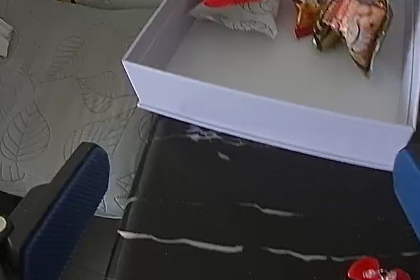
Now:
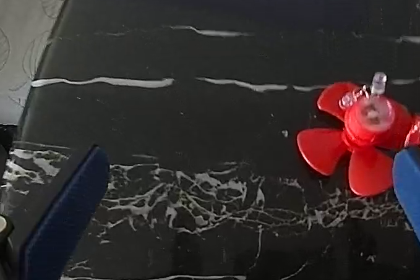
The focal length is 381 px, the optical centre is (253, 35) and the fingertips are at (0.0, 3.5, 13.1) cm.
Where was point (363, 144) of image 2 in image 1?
out of view
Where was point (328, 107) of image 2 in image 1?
[355, 277]
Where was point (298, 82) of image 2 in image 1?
[335, 254]
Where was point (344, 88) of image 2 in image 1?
[368, 263]
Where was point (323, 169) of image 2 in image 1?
out of view
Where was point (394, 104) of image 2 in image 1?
out of view
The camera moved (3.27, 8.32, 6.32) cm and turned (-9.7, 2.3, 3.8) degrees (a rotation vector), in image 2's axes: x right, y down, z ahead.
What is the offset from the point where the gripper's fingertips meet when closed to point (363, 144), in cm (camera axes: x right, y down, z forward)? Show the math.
Same point in image 1: out of view, so can't triangulate
Estimated depth ≈ 15.0 cm
Right of the camera ≈ 4.6 cm
Down from the camera ≈ 4.5 cm
Offset = (right, down, depth) − fingertips = (4.6, 4.5, 15.0) − (0.0, 3.5, 13.1) = (4.6, 1.0, 1.9) cm
Between the fingers? no
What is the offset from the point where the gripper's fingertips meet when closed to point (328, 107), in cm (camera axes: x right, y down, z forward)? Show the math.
Same point in image 1: (355, 277)
Lens distortion: too large to triangulate
Estimated depth ≈ 16.9 cm
Right of the camera = (x − centre x) × depth ÷ focal length = (328 − 253) × 16.9 ÷ 381 = 3.3 cm
Down from the camera = (y − centre y) × depth ÷ focal length = (107 − 35) × 16.9 ÷ 381 = 3.2 cm
Offset = (right, down, depth) − fingertips = (3.3, 3.2, 16.9) − (0.0, 3.5, 13.1) = (3.3, -0.3, 3.8) cm
Between the fingers? no
